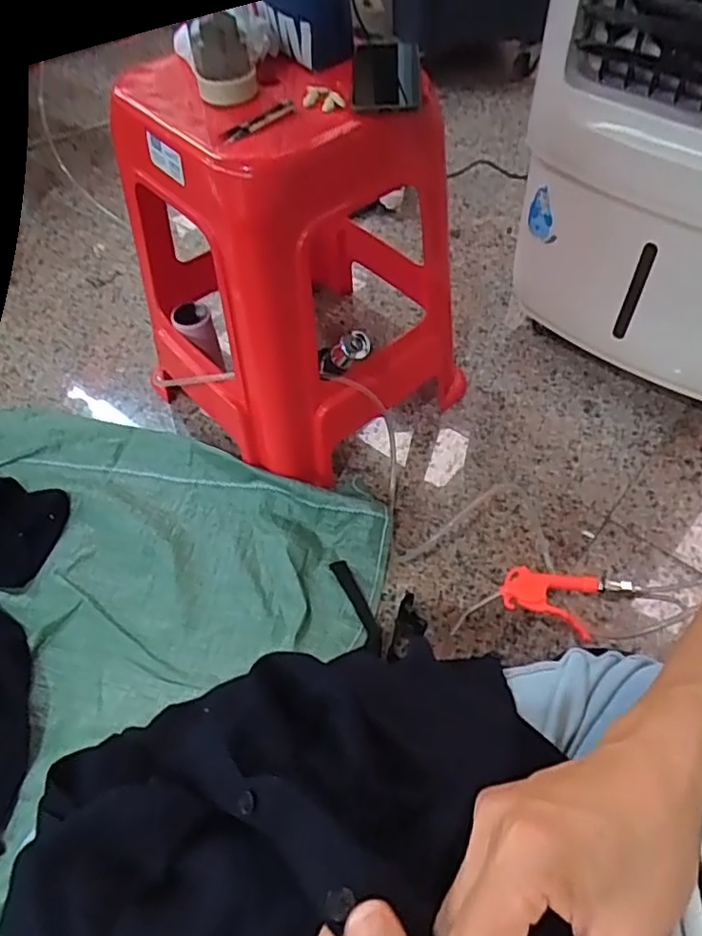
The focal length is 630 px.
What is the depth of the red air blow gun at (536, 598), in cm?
85.5
